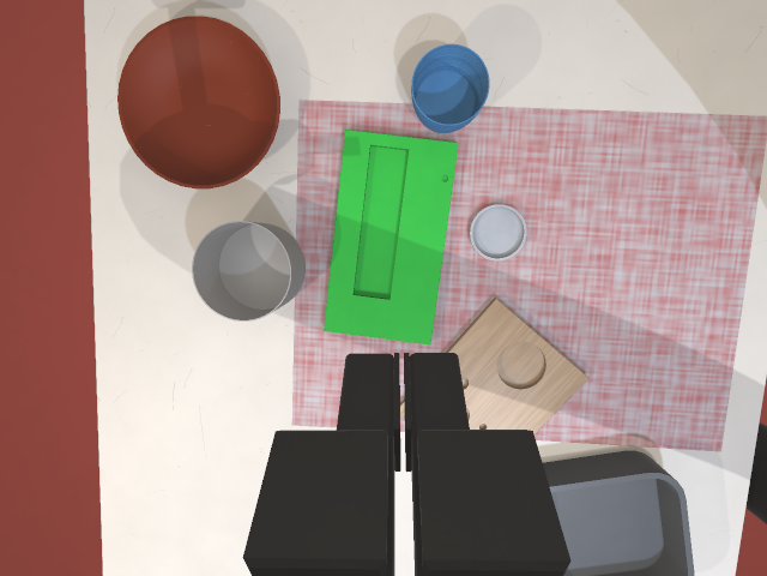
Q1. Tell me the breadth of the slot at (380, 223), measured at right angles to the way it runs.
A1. 0.036 m.

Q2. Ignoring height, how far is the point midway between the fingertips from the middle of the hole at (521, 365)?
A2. 0.146 m.

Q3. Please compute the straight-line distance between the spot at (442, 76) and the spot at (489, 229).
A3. 0.146 m.

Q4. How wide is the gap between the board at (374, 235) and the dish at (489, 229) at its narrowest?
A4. 0.022 m.

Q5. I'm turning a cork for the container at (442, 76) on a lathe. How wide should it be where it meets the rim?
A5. 0.061 m.

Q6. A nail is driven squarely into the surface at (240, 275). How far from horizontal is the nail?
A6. 90°.

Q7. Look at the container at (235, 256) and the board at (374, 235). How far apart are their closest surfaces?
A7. 0.025 m.

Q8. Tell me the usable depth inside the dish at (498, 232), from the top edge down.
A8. 0.006 m.

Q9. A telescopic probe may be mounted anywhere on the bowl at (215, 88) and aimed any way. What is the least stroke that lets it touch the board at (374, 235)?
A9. 0.059 m.

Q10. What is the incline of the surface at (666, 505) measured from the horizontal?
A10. 90°.

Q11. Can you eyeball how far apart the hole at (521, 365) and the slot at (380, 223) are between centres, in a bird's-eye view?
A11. 0.192 m.

